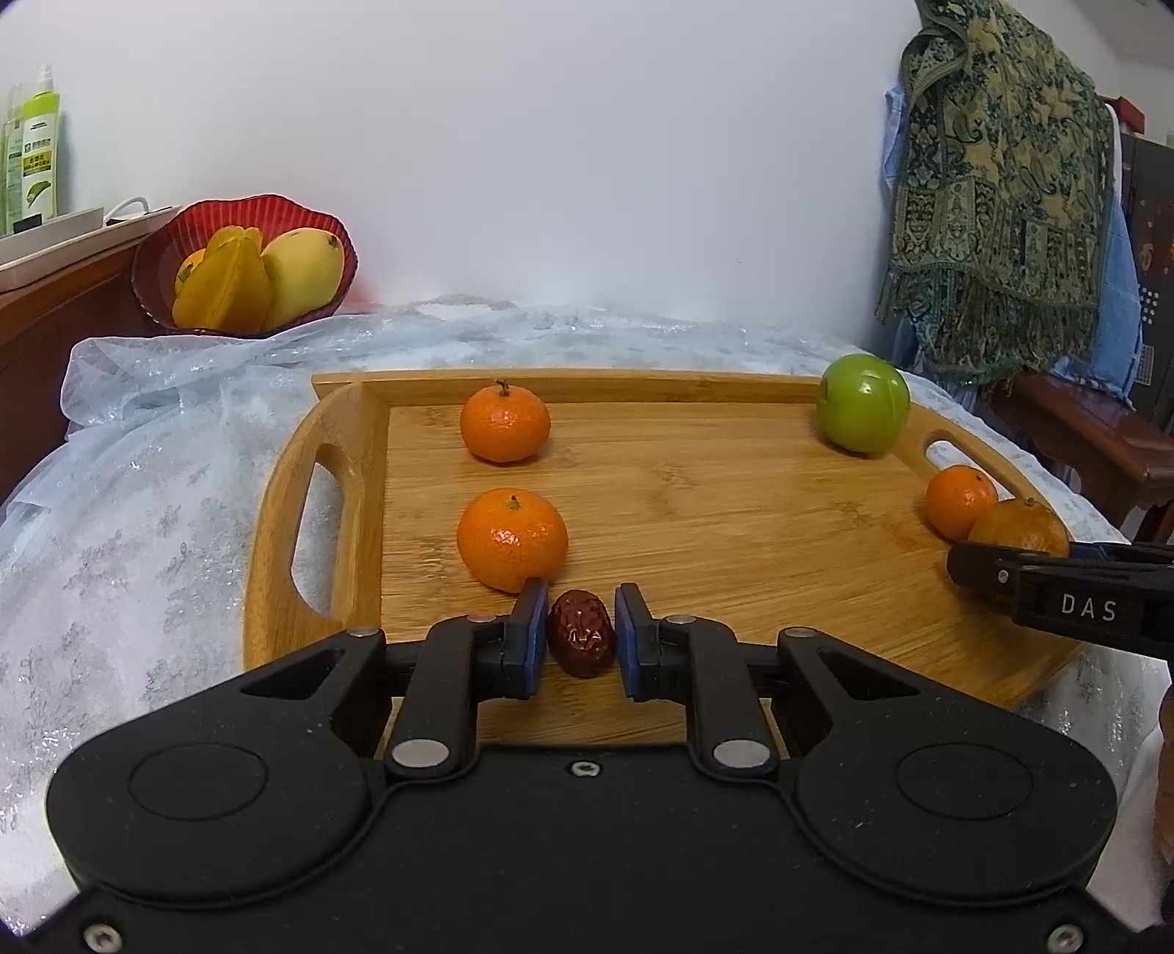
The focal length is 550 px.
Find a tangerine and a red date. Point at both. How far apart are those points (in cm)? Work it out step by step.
Tangerine: pixel (512, 539), depth ≈ 17.1 cm
Red date: pixel (582, 633), depth ≈ 13.6 cm
Offset across the image ≈ 3.0 cm
Depth offset = 17.1 - 13.6 = 3.5 cm
Distance = √(offset across the image² + depth offset²) = √(3.0² + 3.5²) = 4.6 cm
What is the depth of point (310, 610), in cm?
13.7
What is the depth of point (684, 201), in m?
0.610
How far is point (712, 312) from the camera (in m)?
0.695
